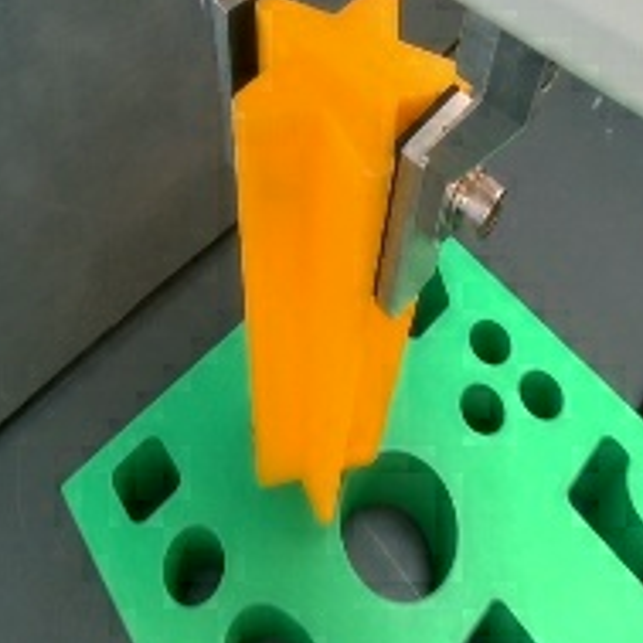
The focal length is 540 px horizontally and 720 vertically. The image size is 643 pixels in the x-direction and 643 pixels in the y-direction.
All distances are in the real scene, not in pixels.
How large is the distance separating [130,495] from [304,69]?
0.20 metres

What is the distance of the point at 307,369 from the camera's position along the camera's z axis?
173mm

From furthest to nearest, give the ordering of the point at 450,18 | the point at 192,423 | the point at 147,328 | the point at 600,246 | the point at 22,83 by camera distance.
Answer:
the point at 450,18 → the point at 600,246 → the point at 147,328 → the point at 22,83 → the point at 192,423

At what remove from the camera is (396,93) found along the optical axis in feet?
0.37

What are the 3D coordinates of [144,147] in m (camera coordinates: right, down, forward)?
(-0.114, -0.084, 0.336)

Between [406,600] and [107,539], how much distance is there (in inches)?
5.83

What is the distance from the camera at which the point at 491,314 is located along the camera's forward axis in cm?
29.4

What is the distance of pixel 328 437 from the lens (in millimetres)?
179

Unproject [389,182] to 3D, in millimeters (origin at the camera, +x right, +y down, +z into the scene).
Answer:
(14, -22, 114)

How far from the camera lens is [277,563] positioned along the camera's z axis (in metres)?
0.23

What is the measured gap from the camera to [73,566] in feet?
0.90

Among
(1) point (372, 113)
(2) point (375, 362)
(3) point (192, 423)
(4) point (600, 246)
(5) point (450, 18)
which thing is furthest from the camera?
(5) point (450, 18)

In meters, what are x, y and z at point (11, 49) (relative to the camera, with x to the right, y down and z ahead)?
(-0.178, -0.117, 0.292)

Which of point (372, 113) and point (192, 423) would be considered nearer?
point (372, 113)

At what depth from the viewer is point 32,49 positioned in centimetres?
29.7

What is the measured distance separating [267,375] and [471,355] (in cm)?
14.4

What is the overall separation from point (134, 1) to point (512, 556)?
31.7 cm

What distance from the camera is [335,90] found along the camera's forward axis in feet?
0.39

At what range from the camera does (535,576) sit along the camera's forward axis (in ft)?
0.76

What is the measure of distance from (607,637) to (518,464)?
0.201ft

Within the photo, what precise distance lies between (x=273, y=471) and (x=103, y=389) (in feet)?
0.51

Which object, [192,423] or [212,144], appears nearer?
[192,423]

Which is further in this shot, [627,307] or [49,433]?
[627,307]
